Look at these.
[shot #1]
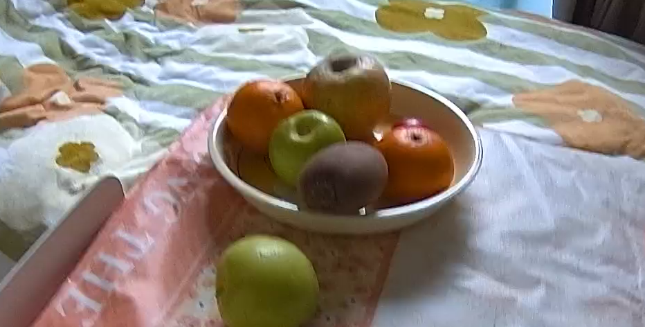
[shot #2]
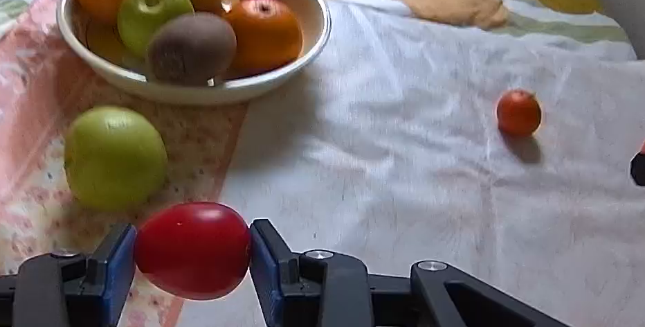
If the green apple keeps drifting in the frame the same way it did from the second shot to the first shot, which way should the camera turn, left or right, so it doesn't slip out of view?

right

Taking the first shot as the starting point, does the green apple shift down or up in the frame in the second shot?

up

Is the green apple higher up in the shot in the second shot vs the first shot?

yes

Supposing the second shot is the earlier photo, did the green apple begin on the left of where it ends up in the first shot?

yes

